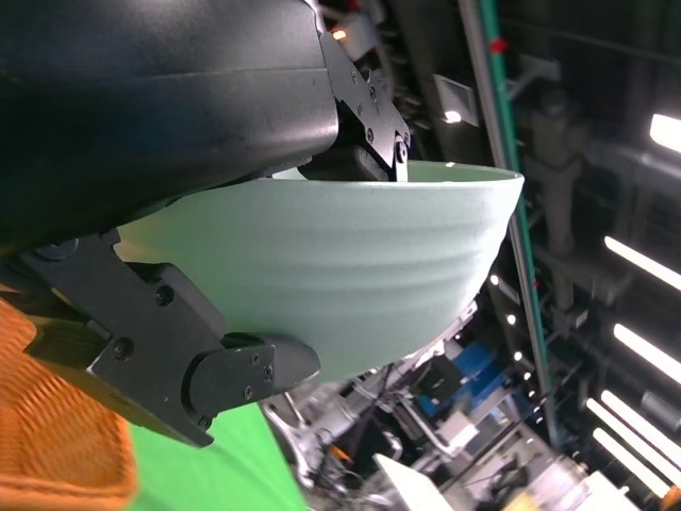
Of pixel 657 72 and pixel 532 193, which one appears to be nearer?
pixel 657 72

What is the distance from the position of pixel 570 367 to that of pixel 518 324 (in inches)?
38.15

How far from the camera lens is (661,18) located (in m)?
2.35

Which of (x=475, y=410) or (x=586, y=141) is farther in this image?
(x=475, y=410)

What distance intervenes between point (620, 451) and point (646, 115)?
4504 mm

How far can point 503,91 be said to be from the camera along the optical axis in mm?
3498

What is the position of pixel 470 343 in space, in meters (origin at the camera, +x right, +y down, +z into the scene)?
(1.813, 1.272, 6.112)

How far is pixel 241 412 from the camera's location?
2.566 ft

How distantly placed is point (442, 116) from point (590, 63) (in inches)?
69.57

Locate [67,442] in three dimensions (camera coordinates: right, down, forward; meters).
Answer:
(-0.244, 0.162, 0.360)

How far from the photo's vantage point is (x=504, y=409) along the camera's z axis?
19.662ft

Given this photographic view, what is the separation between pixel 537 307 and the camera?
5.59 meters

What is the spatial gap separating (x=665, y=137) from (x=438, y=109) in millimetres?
2264

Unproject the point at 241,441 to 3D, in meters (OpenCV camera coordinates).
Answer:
(-0.180, 0.314, 0.705)

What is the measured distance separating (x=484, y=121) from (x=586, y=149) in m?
0.98

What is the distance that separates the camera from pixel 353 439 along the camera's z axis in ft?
9.07

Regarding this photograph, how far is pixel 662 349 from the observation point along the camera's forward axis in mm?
4208

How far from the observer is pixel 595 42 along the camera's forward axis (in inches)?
108.86

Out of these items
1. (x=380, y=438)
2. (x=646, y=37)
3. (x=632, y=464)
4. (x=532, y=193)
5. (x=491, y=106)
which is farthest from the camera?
(x=632, y=464)

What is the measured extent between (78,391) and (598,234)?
4.77 m

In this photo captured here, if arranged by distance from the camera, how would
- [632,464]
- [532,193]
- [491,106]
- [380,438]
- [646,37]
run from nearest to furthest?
[646,37], [380,438], [491,106], [532,193], [632,464]

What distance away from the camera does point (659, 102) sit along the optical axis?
270.3cm
